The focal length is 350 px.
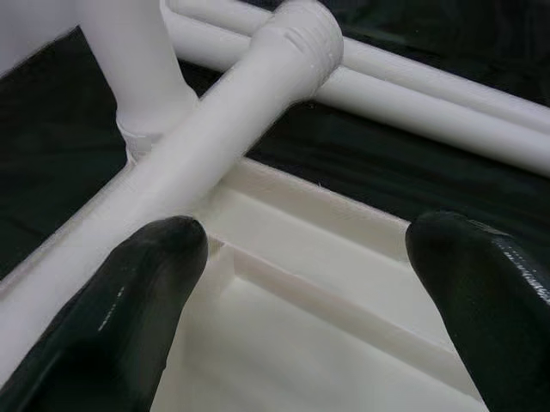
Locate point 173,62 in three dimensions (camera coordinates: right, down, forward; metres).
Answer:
(-0.042, -0.058, 0.142)

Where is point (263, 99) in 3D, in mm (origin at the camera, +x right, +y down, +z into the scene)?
(-7, -50, 166)

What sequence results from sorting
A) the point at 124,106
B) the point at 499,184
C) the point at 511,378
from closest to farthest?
the point at 511,378 < the point at 124,106 < the point at 499,184

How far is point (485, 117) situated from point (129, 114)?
20.6cm

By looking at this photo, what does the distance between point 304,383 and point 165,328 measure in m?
0.10

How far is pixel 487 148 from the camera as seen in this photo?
0.721 feet

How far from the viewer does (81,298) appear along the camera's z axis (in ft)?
0.20

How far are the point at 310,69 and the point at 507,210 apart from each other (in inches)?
5.50

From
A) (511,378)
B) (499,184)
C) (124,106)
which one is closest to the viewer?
(511,378)

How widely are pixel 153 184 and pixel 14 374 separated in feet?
0.29

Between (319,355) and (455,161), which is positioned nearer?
(319,355)

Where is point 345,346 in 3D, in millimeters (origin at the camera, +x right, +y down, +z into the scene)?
(30, 63, 153)

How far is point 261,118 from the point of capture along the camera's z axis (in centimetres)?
16.6

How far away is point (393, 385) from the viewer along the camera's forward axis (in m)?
0.14

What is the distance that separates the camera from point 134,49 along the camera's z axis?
12.7cm

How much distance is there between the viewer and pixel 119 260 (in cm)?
6.9

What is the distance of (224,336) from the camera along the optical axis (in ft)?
0.52

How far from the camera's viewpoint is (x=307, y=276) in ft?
0.55

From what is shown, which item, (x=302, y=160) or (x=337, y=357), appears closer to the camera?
(x=337, y=357)

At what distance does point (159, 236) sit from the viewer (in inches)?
3.12

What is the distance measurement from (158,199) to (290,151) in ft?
0.39

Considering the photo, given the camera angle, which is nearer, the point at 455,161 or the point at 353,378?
the point at 353,378
